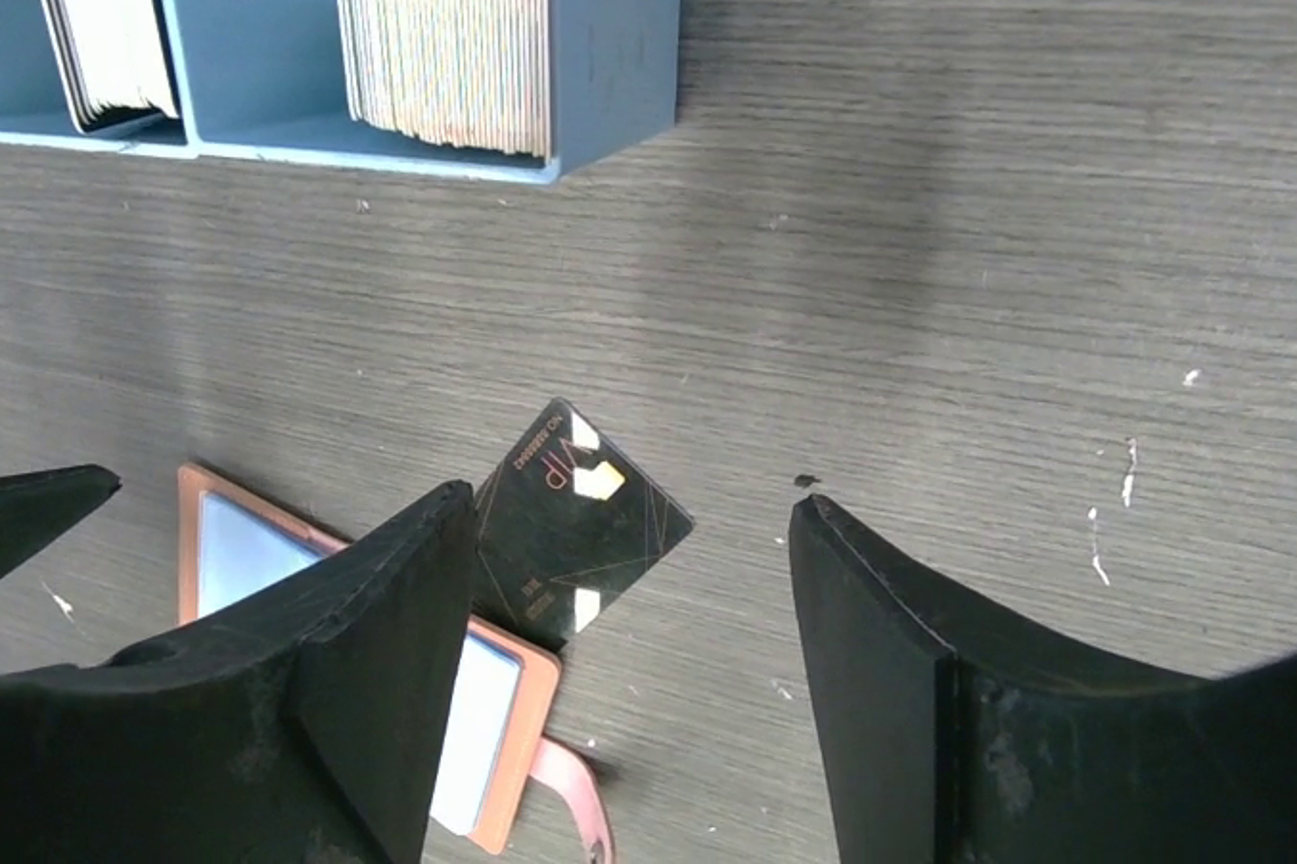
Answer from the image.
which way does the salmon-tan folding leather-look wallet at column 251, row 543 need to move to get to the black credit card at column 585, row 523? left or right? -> Right.
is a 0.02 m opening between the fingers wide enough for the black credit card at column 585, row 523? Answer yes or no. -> No.
